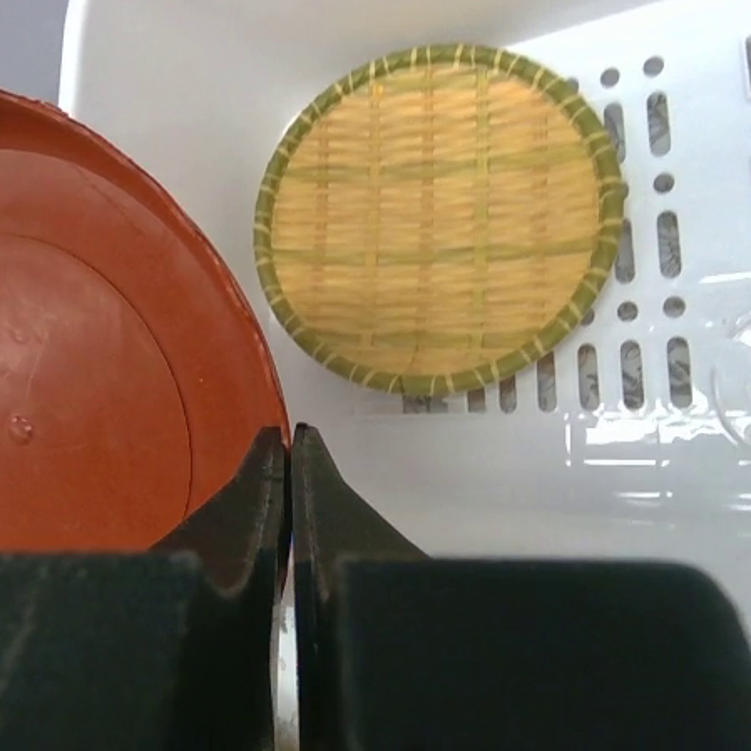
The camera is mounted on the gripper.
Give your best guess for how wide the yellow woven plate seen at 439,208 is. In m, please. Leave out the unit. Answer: 0.176
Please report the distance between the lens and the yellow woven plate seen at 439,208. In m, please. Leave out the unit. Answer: 0.330
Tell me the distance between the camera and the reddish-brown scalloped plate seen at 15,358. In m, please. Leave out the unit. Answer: 0.172
